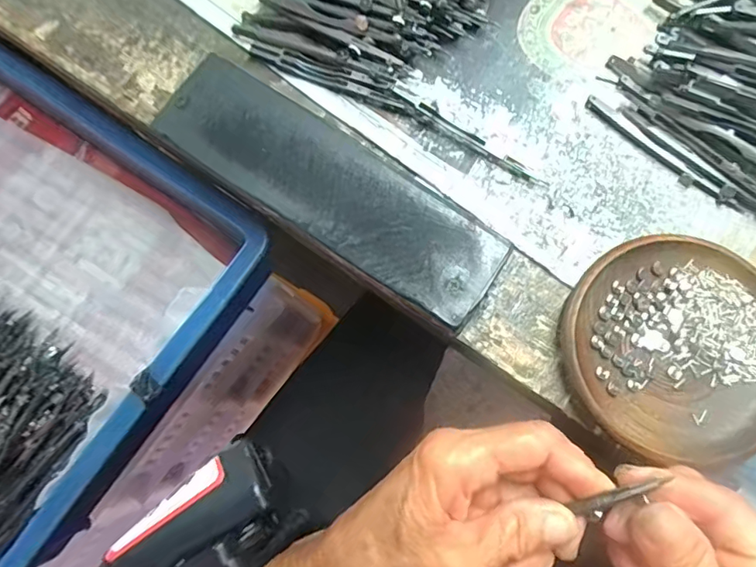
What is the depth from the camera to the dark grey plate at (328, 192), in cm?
29.0
